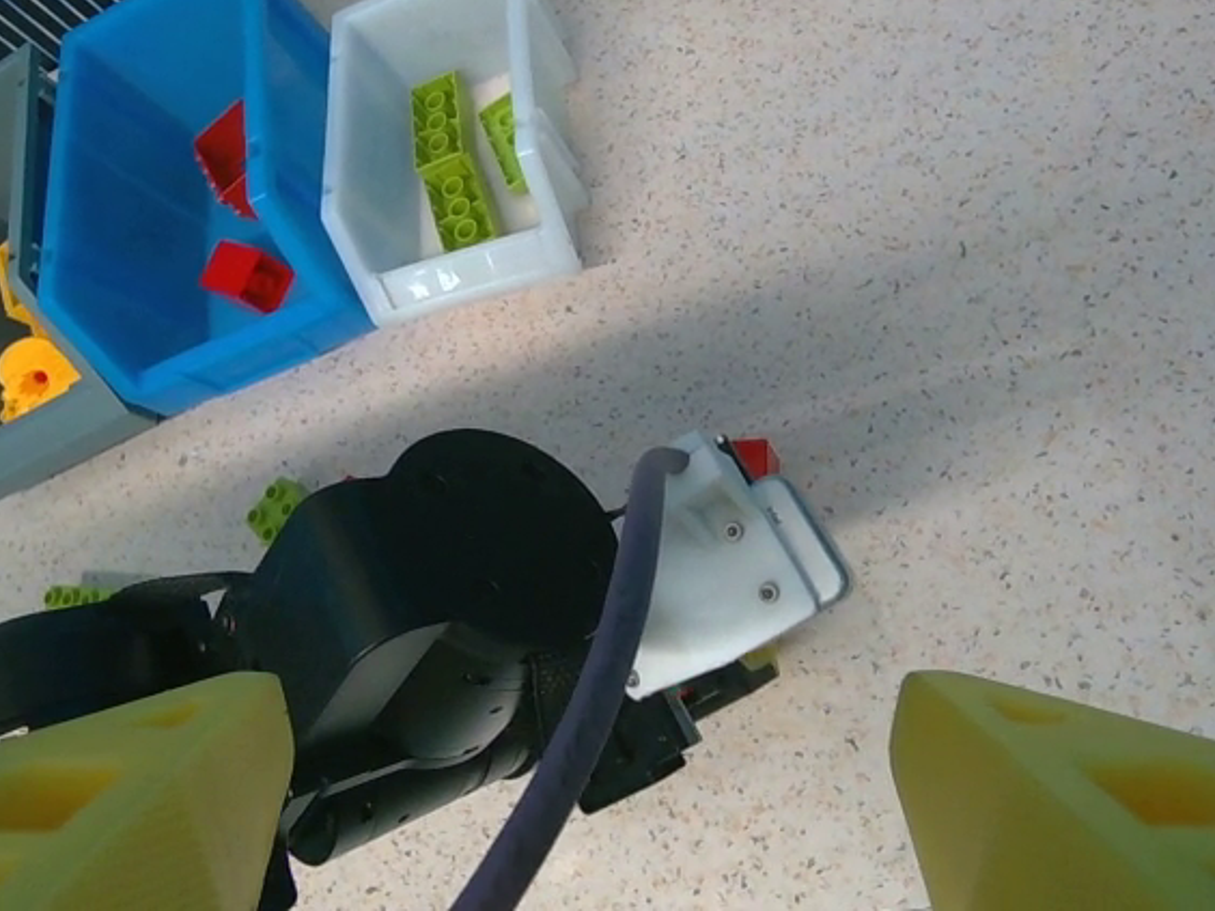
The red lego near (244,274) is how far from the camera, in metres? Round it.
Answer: I'd say 0.50 metres.
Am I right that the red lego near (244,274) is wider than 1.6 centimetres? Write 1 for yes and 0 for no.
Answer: 1
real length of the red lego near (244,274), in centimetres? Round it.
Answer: It measures roughly 5 centimetres.
